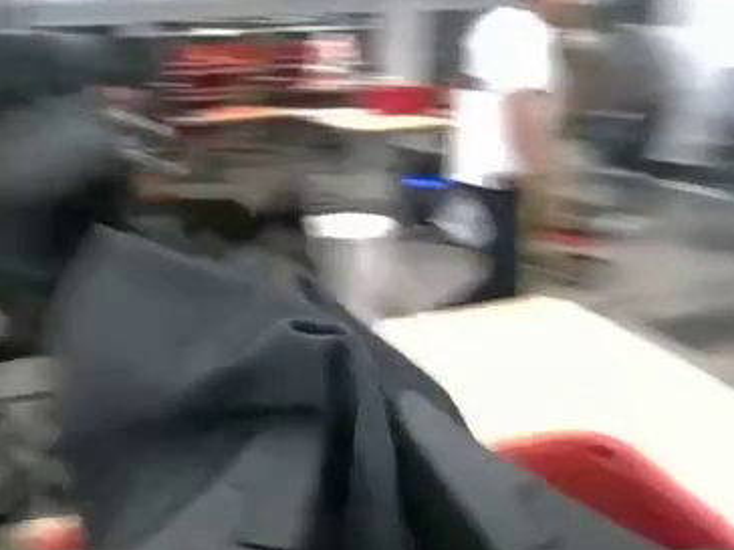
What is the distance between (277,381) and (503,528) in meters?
0.04

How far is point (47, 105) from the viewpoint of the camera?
27.7 cm

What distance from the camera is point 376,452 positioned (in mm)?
83

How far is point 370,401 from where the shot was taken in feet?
0.28

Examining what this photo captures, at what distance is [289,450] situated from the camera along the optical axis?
7.7 centimetres

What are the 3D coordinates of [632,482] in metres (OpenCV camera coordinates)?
(0.174, 0.138, 0.449)

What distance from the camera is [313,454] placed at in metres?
0.08

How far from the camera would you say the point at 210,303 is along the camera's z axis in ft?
0.37

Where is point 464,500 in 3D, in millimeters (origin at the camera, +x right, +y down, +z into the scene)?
(10, 24, 71)

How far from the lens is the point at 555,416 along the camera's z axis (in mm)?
972

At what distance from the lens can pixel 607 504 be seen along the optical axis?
7.0 cm

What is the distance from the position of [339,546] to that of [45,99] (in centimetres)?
26.8

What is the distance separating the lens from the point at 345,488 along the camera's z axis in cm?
8.1

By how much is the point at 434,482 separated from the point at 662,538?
0.02 meters

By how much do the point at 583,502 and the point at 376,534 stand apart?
0.97 inches

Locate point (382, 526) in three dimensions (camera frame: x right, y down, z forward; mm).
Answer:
(2, 31, 80)
